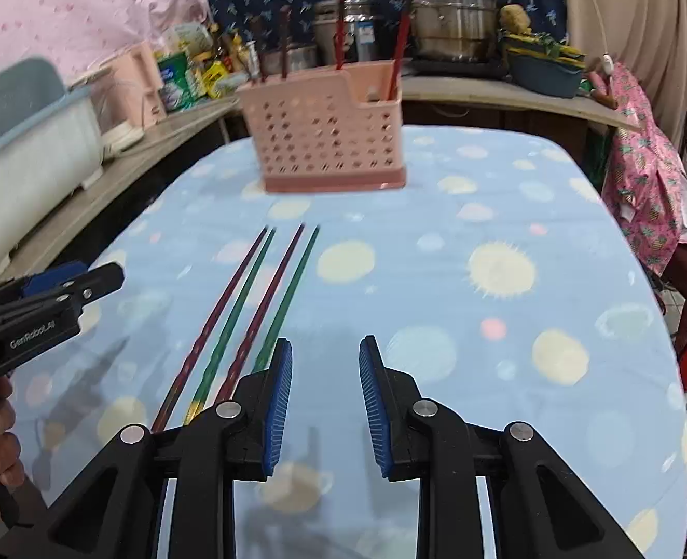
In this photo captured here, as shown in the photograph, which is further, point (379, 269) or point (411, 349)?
point (379, 269)

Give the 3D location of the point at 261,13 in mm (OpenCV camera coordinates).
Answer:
(-321, -1098, 962)

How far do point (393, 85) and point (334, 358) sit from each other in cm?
30.0

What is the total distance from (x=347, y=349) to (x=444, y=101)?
654mm

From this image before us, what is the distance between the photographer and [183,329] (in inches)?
10.19

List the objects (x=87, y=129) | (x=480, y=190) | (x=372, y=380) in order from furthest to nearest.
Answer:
(x=87, y=129) → (x=480, y=190) → (x=372, y=380)

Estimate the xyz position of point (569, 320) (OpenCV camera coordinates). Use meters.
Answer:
(0.179, 0.033, 0.207)

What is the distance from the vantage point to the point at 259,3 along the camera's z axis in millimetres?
923

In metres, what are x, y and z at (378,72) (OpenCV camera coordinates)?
(0.045, -0.245, 0.326)

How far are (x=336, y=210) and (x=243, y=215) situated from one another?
0.392ft

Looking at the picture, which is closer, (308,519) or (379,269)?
(308,519)

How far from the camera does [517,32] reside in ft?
2.16

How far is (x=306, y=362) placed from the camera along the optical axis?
0.22 metres

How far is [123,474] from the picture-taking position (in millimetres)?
48

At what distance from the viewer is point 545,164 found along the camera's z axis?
0.39 m

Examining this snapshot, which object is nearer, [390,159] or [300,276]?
[300,276]

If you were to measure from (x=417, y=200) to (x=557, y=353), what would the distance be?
0.732 feet

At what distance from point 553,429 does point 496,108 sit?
2.556ft

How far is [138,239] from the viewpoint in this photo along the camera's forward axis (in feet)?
1.26

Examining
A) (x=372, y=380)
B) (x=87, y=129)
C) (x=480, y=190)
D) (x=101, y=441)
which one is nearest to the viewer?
(x=372, y=380)

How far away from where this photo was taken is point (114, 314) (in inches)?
11.17

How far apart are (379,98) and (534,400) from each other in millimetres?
356

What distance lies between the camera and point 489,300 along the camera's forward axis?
0.775 feet
